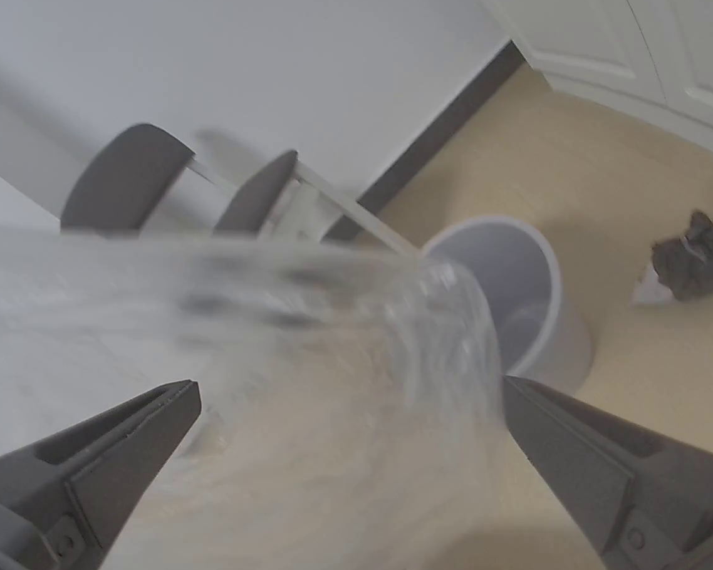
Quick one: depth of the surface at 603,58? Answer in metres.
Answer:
Around 0.386 metres.
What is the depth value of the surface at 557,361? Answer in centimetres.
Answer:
The surface at 557,361 sits about 32.0 centimetres away.
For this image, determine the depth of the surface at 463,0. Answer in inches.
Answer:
I'd say 25.8 inches.
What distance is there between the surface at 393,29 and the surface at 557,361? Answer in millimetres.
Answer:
I get 860 millimetres.
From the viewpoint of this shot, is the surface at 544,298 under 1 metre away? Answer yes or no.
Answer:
yes
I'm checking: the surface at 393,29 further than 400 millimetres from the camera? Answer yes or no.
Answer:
yes
